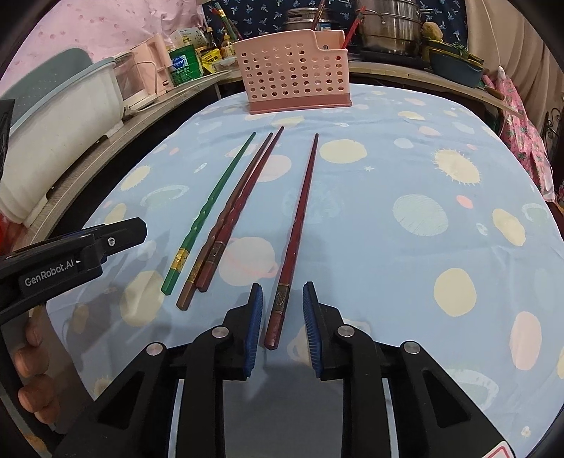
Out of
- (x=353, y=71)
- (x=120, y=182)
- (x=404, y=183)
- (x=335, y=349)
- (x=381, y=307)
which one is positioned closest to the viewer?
(x=335, y=349)

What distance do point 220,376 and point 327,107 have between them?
0.371 m

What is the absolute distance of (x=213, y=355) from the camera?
0.207 feet

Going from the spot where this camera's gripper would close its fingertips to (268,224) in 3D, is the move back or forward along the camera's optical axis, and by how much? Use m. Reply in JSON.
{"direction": "forward", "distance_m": 0.041}

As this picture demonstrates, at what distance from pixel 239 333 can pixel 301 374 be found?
0.161ft

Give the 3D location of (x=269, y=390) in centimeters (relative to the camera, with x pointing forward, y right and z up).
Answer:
(9.6, -0.7, -8.2)

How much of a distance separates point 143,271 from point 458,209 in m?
0.282

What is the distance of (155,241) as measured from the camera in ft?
0.600

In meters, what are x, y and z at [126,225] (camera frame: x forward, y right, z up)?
(0.117, -0.104, 0.008)

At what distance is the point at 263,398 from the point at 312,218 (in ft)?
0.423

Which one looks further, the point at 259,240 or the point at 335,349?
the point at 259,240

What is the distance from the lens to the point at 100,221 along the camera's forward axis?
234mm

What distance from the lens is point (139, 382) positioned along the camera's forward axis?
0.160 ft

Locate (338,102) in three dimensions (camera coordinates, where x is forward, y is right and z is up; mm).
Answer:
(313, 94, 228)

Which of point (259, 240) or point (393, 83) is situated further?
point (393, 83)

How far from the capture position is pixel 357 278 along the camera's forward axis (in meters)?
0.129

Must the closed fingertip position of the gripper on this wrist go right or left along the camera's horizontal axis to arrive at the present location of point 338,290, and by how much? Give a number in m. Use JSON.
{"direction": "right", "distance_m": 0.032}

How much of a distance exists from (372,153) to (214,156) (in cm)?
19.4

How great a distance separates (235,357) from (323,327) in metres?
0.036

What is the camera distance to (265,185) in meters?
0.202

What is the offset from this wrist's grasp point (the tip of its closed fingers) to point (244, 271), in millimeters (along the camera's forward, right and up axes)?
(18, -28, 13)

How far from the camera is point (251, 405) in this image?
0.091 metres

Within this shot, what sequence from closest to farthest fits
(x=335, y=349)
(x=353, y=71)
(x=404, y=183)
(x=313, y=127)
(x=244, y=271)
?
(x=335, y=349)
(x=244, y=271)
(x=404, y=183)
(x=313, y=127)
(x=353, y=71)

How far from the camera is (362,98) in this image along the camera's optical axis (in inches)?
13.32

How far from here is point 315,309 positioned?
9.2 centimetres

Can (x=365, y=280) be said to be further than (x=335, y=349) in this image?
Yes

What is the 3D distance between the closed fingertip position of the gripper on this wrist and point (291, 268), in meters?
0.019
